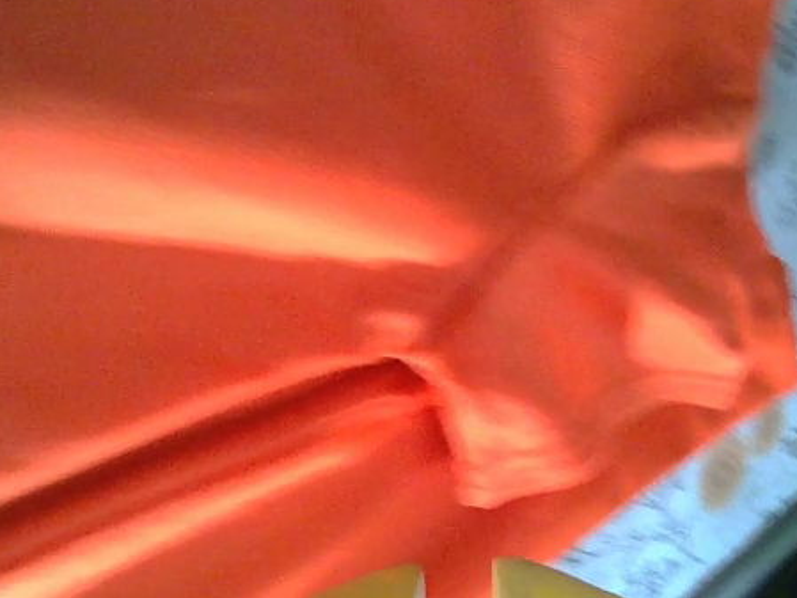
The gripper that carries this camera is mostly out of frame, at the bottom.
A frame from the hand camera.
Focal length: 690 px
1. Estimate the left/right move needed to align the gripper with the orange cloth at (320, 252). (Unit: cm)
3.4 cm to the left
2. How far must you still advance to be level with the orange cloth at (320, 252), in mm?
98 mm
